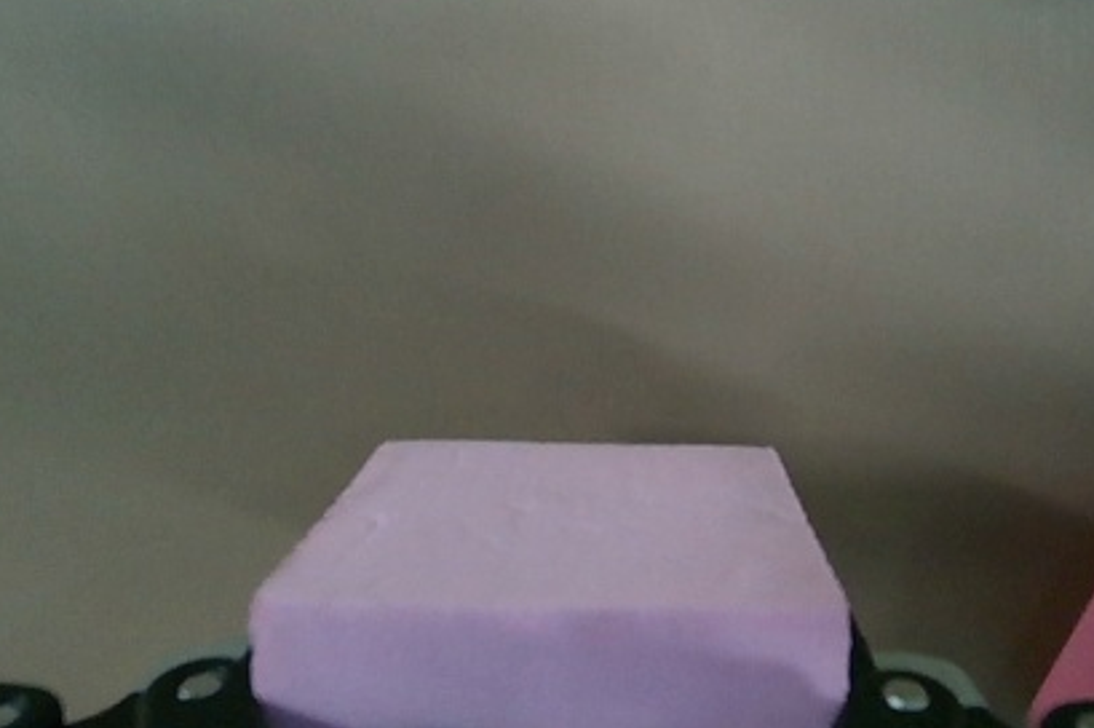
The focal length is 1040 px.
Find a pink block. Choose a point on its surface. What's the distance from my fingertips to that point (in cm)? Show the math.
Where the fingertips would meet: at (577, 620), depth ≈ 16.4 cm
Pink block: at (571, 651), depth ≈ 10.3 cm
Ahead = object depth - fingertip depth = 10.3 - 16.4 = -6.1 cm
Right of the fingertips ≈ 0.3 cm
Down from the fingertips ≈ -2.0 cm
Distance = √(ahead² + right² + down²) = √((-6.1)² + 0.3² + (-2.0)²) = 6.4 cm
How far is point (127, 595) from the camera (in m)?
0.264
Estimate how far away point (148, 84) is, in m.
0.234
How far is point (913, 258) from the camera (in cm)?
22.3
